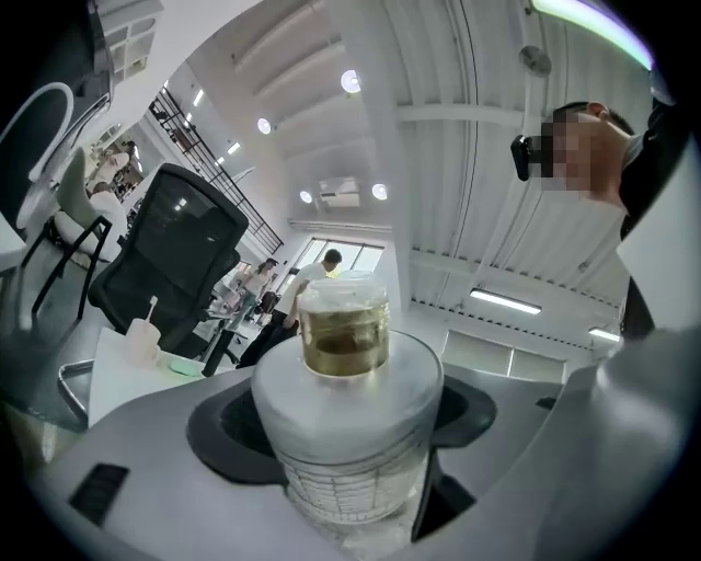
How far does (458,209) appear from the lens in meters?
1.54

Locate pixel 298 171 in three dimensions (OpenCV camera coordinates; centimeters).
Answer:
(-183.0, -408.8, 542.6)

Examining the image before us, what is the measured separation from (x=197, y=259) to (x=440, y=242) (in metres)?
2.43

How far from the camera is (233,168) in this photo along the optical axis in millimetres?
4292

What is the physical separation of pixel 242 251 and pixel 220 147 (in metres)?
3.77

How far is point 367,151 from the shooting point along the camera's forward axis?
12.767 feet

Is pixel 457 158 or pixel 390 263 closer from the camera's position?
pixel 457 158

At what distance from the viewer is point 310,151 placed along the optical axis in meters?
4.65

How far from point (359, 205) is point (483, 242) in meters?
4.41

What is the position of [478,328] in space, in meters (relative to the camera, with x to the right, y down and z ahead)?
(2.929, 1.072, 3.083)

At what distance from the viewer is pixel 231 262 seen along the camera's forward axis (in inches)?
39.43

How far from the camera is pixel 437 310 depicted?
359.9 cm

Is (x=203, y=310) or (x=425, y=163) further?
(x=425, y=163)

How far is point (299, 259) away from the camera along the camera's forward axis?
236.69 inches

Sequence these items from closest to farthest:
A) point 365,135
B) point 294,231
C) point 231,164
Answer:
1. point 365,135
2. point 231,164
3. point 294,231

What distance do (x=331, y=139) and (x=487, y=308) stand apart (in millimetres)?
5906

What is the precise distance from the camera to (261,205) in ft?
17.88

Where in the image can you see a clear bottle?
[345, 422]
